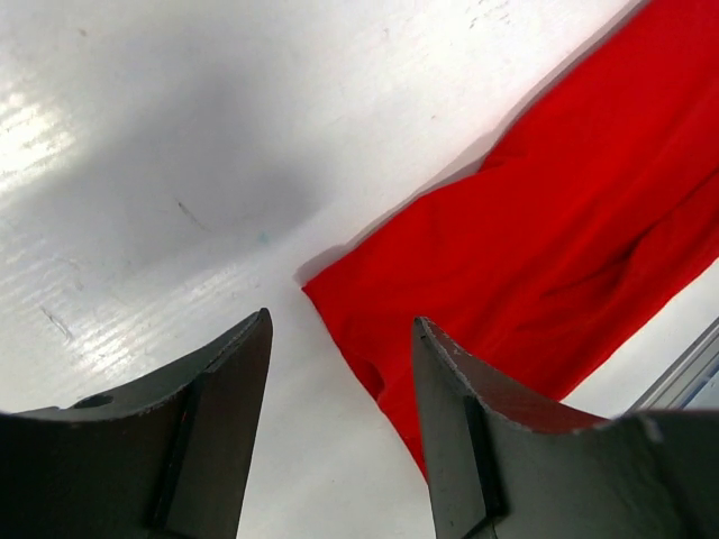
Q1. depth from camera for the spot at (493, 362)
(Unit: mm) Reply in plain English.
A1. Along the camera's viewing axis, the spot at (493, 362) is 294 millimeters out.

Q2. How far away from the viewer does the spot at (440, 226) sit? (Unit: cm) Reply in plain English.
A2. From the viewpoint of this photo, the spot at (440, 226) is 23.7 centimeters away.

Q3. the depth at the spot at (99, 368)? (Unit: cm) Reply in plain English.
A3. Looking through the camera, the spot at (99, 368) is about 18.1 centimeters away.

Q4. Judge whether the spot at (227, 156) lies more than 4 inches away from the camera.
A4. yes

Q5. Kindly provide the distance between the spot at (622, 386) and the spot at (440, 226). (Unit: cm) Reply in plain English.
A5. A straight line from the spot at (622, 386) to the spot at (440, 226) would be 29.4 centimeters long.

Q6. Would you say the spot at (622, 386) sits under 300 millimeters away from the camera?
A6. no

